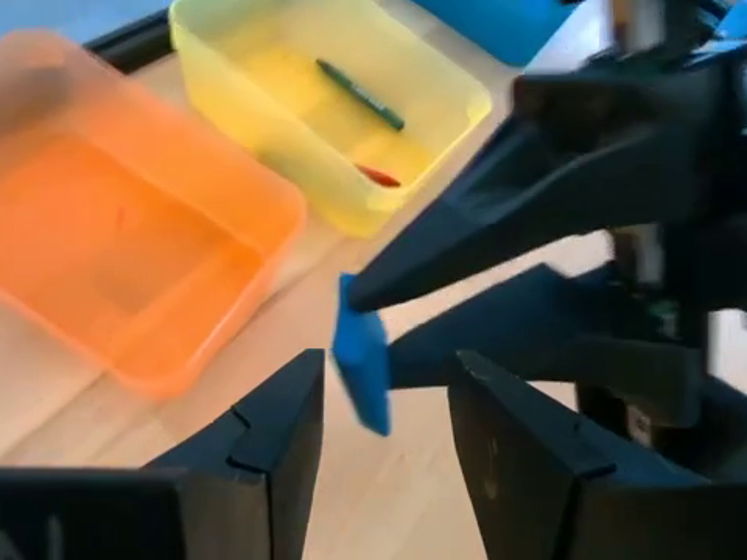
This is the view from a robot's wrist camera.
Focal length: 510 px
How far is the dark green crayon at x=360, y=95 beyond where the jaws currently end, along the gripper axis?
0.328 m
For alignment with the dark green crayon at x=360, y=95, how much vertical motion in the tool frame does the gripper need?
up 0.061 m
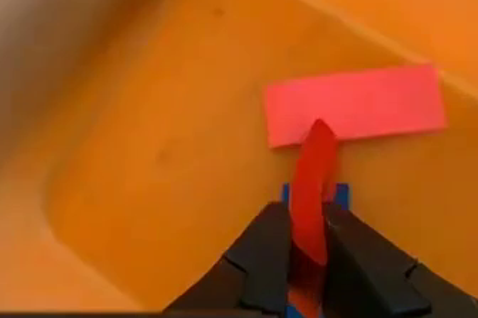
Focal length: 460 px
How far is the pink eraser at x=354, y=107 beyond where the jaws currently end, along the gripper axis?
0.032 m
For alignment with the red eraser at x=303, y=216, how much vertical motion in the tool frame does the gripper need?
up 0.007 m
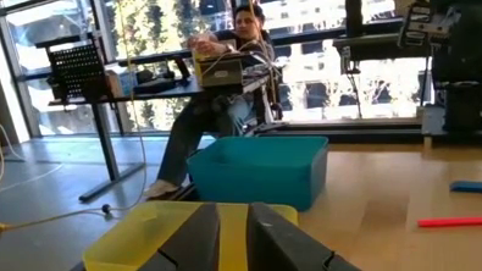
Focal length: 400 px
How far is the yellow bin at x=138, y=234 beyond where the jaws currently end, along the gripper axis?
0.303 m
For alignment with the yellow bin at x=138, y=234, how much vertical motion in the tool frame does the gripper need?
down 0.190 m
